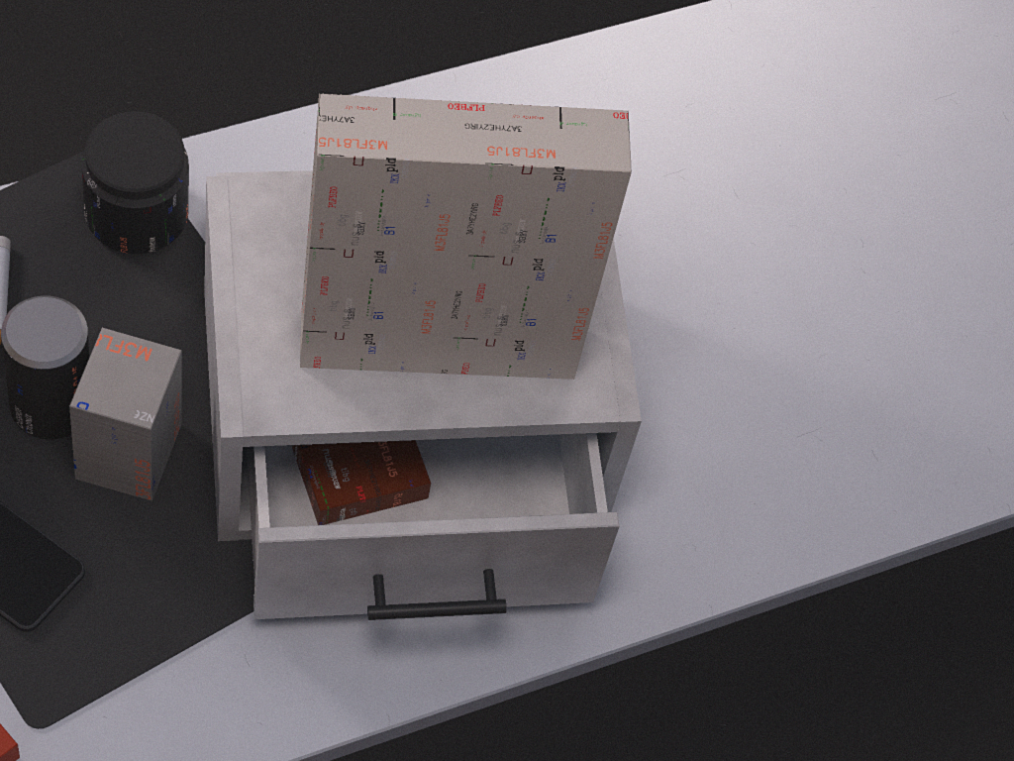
From the lens, the box at (127, 413) is about 6.1ft away.
The can at (44, 364) appears at a camera distance of 6.2ft.
In camera coordinates, the spot at pixel (749, 335) has a depth of 6.9ft.
The z-distance from the camera to the spot at pixel (11, 377) is 6.3ft.
The estimated depth of the spot at pixel (999, 695) from the camera is 9.1ft.
The spot at pixel (149, 711) sits 6.2ft from the camera.
The spot at pixel (224, 476) is at a depth of 6.1ft.
As the crow flies, the can at (44, 364) to the spot at pixel (149, 711) is 0.9ft.
